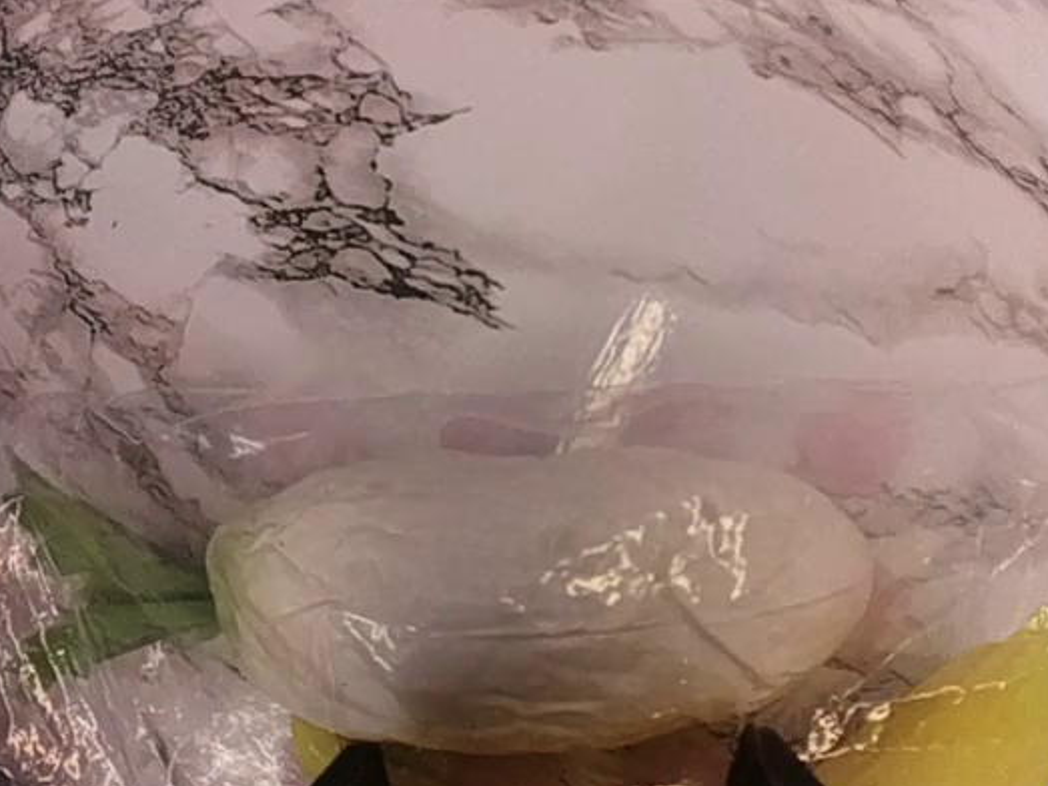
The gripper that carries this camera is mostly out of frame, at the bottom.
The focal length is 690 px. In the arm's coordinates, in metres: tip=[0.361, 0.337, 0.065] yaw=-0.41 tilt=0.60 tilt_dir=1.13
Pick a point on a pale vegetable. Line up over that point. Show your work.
Pale vegetable: at (588, 598)
Going straight down, the gripper lands at: (554, 734)
Gap right in the picture ~ 0.005 m
Gap up in the picture ~ 0.025 m
Picture right, in the arm's axes = (cos(yaw), sin(yaw)) = (cos(-0.41), sin(-0.41)) = (0.917, -0.399)
Picture up, in the arm's axes = (-sin(yaw), cos(yaw)) = (0.399, 0.917)
Move = gap right * picture right + gap up * picture up = 0.005 * (0.917, -0.399) + 0.025 * (0.399, 0.917) = (0.015, 0.021) m
New position = tip + move = (0.361, 0.337) + (0.015, 0.021) = (0.376, 0.358) m
Distance to move = sqrt(0.015**2 + 0.021**2) = 0.026 m
Lined up already (within 0.02 m)? 0.026 >= 0.02, so no
